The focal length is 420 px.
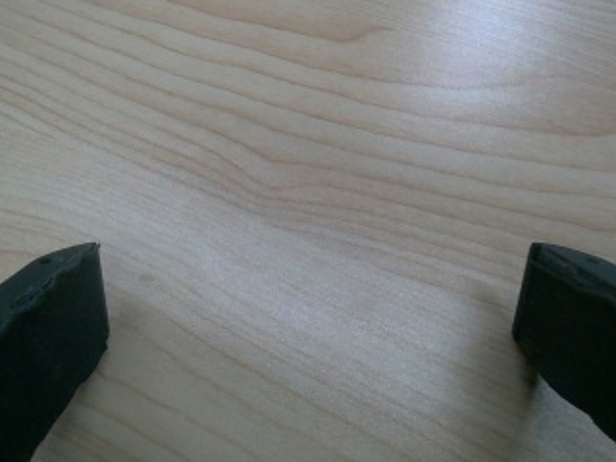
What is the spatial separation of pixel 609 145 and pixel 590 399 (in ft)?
0.28

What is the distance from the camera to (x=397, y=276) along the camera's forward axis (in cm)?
10.3

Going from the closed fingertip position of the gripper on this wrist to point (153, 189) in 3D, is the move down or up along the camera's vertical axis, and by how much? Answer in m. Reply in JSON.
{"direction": "up", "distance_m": 0.018}

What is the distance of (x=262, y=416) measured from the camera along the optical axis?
0.09m

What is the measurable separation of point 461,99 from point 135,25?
0.361 ft

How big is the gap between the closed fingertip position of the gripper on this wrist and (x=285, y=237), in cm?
1.0

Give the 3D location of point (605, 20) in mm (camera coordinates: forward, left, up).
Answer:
(151, -101, 72)

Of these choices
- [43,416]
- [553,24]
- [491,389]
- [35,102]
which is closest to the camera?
[43,416]

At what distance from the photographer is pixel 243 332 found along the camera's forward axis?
9.4 cm

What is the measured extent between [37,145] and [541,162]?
14.3 cm

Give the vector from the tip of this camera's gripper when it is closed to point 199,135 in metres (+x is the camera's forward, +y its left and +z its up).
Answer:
(0.006, 0.031, 0.034)

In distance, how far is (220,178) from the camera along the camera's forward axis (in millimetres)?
113

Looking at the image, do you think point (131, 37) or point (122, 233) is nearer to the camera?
point (122, 233)

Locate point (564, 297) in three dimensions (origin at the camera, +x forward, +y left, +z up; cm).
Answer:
(7.6, -4.4, -1.1)

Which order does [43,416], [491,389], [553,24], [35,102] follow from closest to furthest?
[43,416], [491,389], [35,102], [553,24]

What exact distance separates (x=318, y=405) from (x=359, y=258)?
35 millimetres

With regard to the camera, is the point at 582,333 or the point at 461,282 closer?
the point at 582,333

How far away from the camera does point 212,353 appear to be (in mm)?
92

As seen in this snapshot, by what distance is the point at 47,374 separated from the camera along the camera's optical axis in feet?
0.20

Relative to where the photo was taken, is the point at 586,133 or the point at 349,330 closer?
the point at 349,330

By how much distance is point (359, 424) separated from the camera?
88 mm

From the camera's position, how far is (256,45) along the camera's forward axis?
137mm

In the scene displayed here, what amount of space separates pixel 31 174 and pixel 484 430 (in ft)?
0.42

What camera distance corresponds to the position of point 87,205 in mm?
106

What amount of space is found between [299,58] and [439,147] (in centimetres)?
5.3

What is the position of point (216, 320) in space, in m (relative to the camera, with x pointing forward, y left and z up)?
(0.095, 0.021, -0.021)

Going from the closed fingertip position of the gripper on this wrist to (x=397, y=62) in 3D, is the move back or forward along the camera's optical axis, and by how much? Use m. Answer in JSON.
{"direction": "forward", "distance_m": 0.024}
